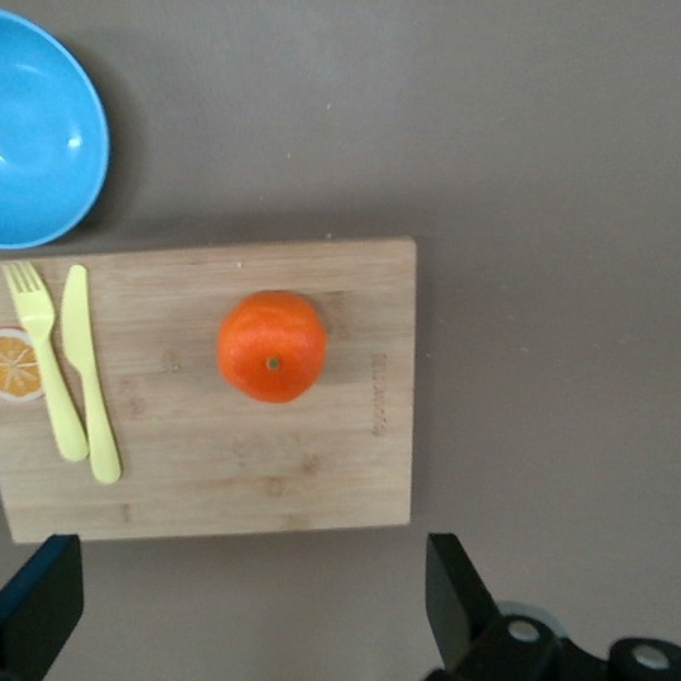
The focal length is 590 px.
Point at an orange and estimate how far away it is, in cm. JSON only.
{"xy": [273, 338], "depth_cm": 36.3}
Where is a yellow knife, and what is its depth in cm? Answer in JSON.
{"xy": [74, 311], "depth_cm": 41.1}
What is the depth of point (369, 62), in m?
0.377
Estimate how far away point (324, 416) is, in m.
0.446
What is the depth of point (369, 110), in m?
0.387
